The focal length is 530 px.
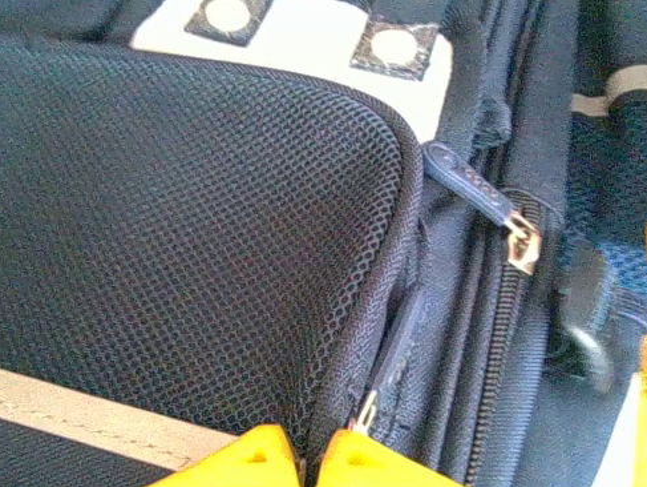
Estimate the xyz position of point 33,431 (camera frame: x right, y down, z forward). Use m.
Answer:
(-0.066, 0.043, 0.113)

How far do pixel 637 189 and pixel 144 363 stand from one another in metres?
0.179

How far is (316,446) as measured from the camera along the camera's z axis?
0.083m

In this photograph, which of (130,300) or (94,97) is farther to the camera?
(94,97)

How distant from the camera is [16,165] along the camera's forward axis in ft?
0.475

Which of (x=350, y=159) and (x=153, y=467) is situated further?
(x=350, y=159)

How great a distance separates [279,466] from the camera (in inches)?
2.93

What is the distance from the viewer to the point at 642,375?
0.338 metres

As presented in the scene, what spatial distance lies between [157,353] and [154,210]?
0.037m

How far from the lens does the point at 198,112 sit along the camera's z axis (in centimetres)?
14.3

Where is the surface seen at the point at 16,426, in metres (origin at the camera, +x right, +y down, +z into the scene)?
(-0.071, 0.042, 0.114)

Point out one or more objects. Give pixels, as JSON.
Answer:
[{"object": "mesh panel", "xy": [136, 213]}]

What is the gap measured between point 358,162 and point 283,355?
4.9 cm

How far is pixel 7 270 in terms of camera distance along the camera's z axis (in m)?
0.131

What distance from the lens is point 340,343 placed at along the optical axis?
0.336ft

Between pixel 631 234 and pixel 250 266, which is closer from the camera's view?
pixel 250 266

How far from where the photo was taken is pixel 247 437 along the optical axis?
8.6cm

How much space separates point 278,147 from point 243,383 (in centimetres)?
6.0
